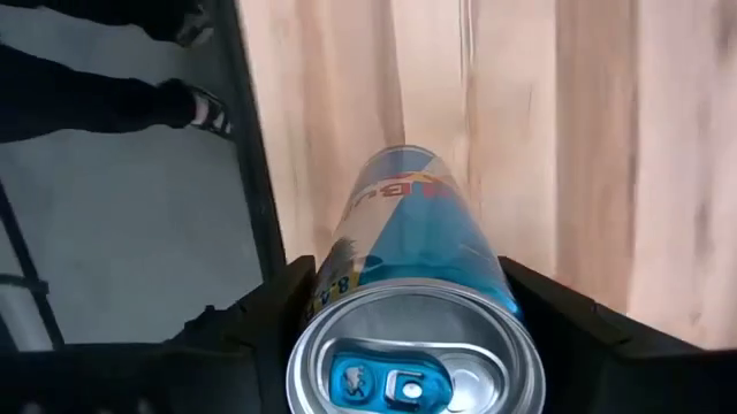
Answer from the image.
Q1. The spot at (259, 37) from the spot at (466, 105), distance? Report lengths in inches. Leave out the unit.
A1. 5.3

Q2. What's the camera's distance to the light blue can located at (405, 276)? Report lengths in inches. Leave out the unit.
A2. 3.1

Q3. Identify the one closer to the camera: the spot at (466, 105) or the spot at (577, 378).
A3. spot at (577, 378)

Q4. Out of the spot at (516, 343) and the spot at (259, 37), which one is the farther away?
A4. spot at (259, 37)

Q5. What distance is the spot at (544, 61) from the camera at? Report lengths in inches. Leave out the unit.
A5. 8.1

Q6. Which has the lower depth value, the spot at (265, 78) or the spot at (66, 201)?
A6. spot at (265, 78)

Q7. how far away is the light blue can located at (405, 276) from the spot at (577, 378)
Report lengths in inches. Leave out the unit.
A7. 1.4

Q8. Determine the distance from the spot at (516, 343) to the spot at (66, 201). Report lengths in inches. Leave out the unit.
A8. 60.2

